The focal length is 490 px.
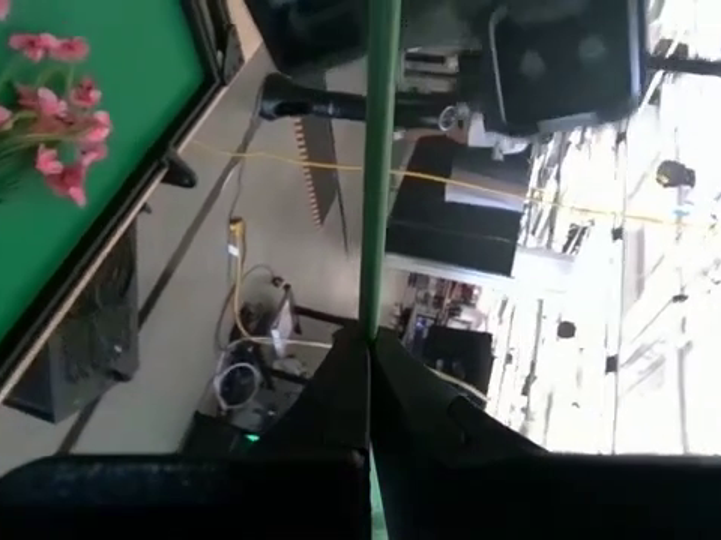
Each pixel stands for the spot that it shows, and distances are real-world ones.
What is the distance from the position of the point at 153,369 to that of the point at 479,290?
11.490ft

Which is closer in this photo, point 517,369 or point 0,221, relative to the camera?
point 0,221

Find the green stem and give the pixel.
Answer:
(376,306)

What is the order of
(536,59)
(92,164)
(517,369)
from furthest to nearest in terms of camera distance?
(517,369), (92,164), (536,59)

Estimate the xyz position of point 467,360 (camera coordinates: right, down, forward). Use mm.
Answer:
(747, 640, 3472)

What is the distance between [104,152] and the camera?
18.09 inches

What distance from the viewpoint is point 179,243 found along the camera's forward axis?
85.25 inches

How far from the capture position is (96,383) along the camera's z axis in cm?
96.0

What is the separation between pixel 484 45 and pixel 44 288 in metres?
0.471

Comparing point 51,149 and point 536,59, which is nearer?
point 536,59

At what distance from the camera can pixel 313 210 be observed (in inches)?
153.15

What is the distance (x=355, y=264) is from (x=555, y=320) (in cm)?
211.0

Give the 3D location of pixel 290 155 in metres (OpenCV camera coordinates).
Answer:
(-0.470, -0.765, 3.207)

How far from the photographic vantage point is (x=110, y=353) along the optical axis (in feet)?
3.213

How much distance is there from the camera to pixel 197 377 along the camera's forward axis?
102.96 inches

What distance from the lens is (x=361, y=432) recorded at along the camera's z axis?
0.210ft

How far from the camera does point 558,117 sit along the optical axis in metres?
0.189

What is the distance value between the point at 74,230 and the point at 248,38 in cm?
41.3
